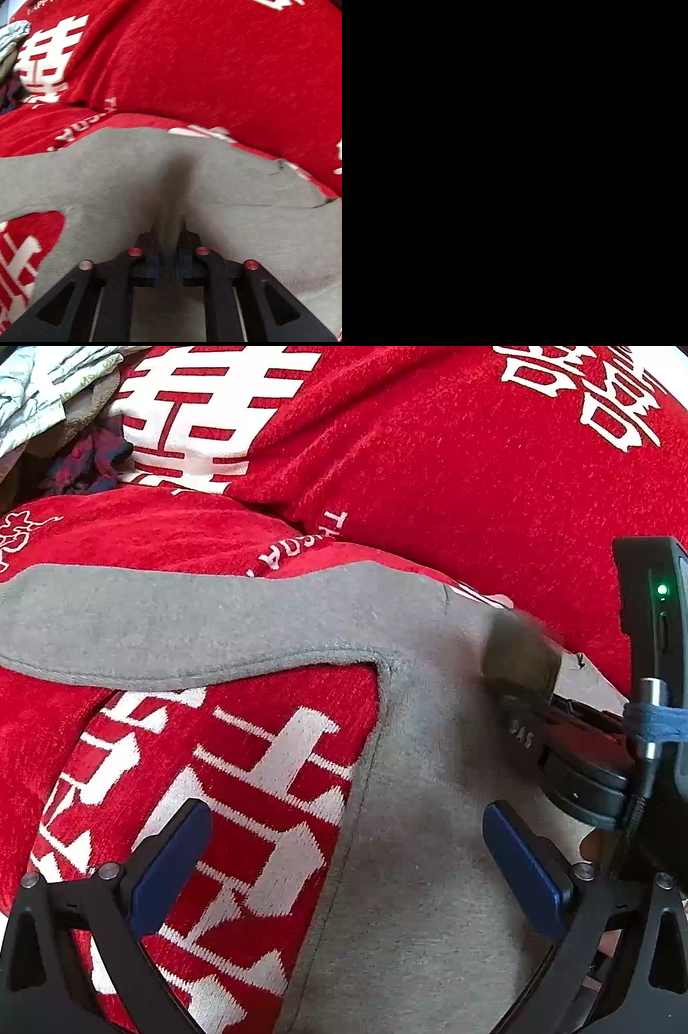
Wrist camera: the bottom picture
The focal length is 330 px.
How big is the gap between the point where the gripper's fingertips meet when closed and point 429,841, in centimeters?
5.6

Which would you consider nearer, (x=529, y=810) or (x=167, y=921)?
(x=167, y=921)

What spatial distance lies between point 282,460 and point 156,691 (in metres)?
0.345

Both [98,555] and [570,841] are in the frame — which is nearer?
[570,841]

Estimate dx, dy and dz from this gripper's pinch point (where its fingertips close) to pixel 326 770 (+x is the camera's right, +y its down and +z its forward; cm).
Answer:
(-1.0, -0.1, 3.5)

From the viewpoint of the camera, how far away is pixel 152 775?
0.142 meters

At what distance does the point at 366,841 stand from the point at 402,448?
1.303 ft

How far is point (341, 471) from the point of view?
34.4 centimetres

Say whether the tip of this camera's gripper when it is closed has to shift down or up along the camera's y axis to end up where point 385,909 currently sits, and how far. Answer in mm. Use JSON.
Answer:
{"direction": "down", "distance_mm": 56}

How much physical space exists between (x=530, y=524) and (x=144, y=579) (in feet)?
1.316

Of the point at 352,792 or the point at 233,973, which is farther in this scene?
the point at 352,792

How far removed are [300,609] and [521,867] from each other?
0.700ft

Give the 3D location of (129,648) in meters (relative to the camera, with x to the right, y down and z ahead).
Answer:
(-0.142, -0.029, 0.183)

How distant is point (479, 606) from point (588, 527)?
18.7 cm

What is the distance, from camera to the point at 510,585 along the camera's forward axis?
0.364 metres

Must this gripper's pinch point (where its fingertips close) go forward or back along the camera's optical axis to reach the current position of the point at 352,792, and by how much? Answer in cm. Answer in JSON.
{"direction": "forward", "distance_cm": 2.5}

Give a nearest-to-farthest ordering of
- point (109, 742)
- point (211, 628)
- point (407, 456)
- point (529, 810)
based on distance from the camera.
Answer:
1. point (109, 742)
2. point (529, 810)
3. point (211, 628)
4. point (407, 456)

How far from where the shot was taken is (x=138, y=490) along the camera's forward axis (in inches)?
11.49

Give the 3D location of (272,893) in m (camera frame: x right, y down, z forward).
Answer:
(-0.032, 0.089, 0.122)

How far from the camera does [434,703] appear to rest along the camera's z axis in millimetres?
195

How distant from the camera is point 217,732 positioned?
6.47 inches

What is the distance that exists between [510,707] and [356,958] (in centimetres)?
13.2

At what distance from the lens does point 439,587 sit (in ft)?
1.066

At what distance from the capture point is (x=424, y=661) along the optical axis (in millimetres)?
224

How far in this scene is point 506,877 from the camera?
8.2cm

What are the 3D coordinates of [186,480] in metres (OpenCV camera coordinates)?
(-0.233, -0.313, 0.372)

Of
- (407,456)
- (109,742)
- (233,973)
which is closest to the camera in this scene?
(233,973)
